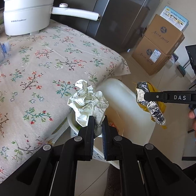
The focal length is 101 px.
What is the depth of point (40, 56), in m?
0.231
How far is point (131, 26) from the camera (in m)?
0.717
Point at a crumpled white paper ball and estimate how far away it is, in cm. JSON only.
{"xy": [87, 103], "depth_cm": 13.6}
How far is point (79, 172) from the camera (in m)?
0.344
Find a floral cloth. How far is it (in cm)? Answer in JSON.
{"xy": [35, 74], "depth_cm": 19.5}
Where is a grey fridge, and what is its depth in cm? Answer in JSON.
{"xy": [117, 15], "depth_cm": 46.5}
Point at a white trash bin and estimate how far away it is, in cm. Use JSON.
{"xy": [122, 95], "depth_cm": 35.9}
